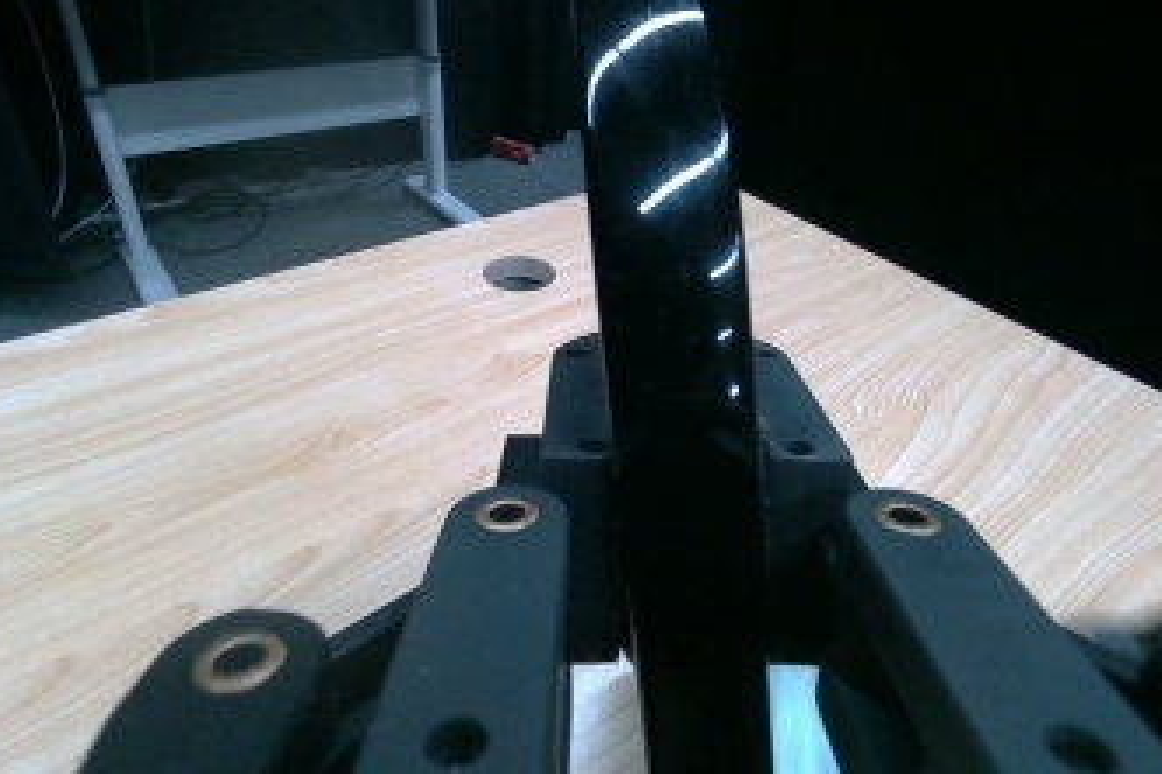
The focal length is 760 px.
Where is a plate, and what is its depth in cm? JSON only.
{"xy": [670, 285], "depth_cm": 6.9}
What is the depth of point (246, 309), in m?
0.462
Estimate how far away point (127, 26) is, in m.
1.528
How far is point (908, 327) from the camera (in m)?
0.506
